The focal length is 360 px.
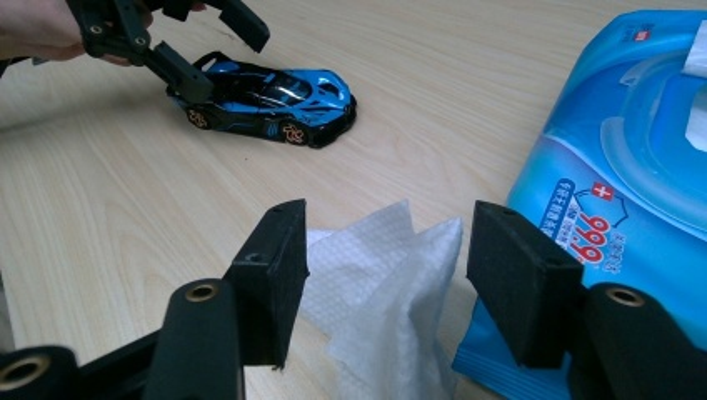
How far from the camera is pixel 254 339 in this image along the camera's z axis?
7.2cm

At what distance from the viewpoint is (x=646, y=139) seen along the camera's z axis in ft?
0.463

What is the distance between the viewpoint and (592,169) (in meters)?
0.137

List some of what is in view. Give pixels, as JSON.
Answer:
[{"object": "crumpled white wipe", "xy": [384, 284]}]

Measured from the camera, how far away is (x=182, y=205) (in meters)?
0.244

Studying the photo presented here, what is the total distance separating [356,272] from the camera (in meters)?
0.175

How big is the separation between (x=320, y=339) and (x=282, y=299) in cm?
10.7

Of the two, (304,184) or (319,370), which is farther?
(304,184)

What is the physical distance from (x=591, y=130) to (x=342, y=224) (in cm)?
13.2

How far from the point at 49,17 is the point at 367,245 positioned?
0.860ft

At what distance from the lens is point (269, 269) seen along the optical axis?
6.8cm

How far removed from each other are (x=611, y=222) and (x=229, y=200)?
208 mm

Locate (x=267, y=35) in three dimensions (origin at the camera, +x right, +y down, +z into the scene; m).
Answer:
(-0.069, -0.133, 0.292)

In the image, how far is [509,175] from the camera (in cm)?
22.6

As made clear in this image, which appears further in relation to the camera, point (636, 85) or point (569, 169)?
point (636, 85)

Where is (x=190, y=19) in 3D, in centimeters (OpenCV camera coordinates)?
(-21.6, -24.1, 48.0)

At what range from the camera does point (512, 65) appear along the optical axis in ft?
1.008

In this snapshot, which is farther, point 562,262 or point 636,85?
point 636,85
